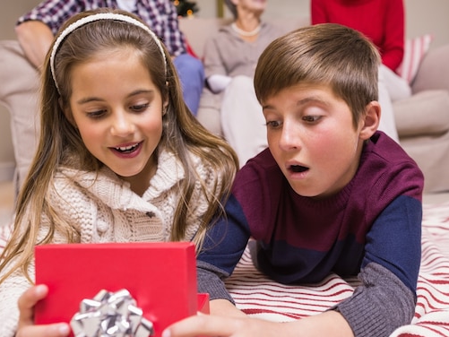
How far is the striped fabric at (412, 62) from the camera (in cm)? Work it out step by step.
Edges: (430, 34), (406, 82)
True span ≈ 27.0 cm
Apparent span = √((430 - 406)² + (82 - 34)²) = 54 px
Focal length ≈ 520 px
Distance = focal length × true span / apparent span = 520 × 27.0 / 54 = 260.0 cm
